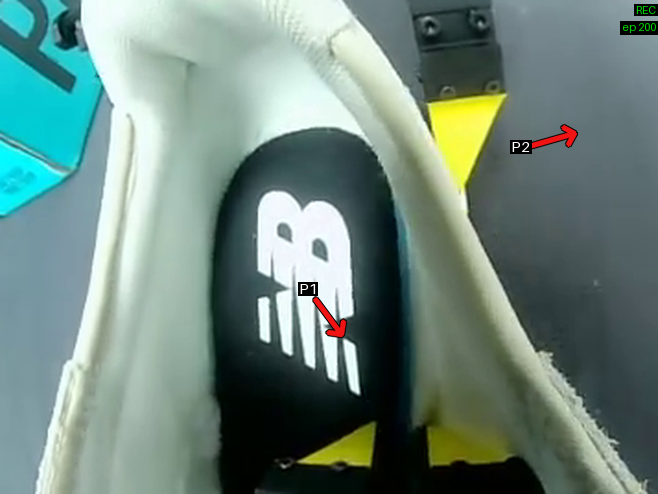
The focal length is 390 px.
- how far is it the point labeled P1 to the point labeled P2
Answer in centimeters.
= 12.0
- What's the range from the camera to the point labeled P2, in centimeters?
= 13.0
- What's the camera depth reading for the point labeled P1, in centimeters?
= 11.9
